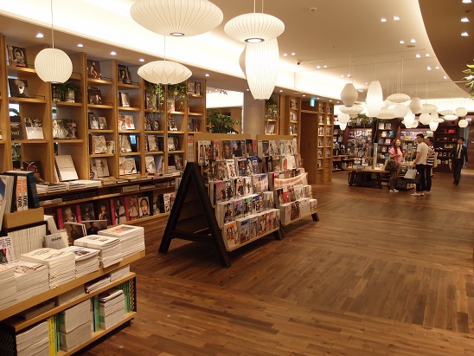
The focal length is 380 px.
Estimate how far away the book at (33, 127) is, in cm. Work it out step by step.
Edge pixels: (33, 118), (33, 139)
True span ≈ 35.5 cm
Span in pixels = 139 − 118 = 21 px
Depth = focal length × true span ÷ span in pixels = 380 × 35.5 ÷ 21 = 642.4 cm
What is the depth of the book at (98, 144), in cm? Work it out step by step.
Edge pixels: (98, 134), (98, 154)
True span ≈ 33.8 cm
Span in pixels = 154 − 134 = 20 px
Depth = focal length × true span ÷ span in pixels = 380 × 33.8 ÷ 20 = 642.2 cm
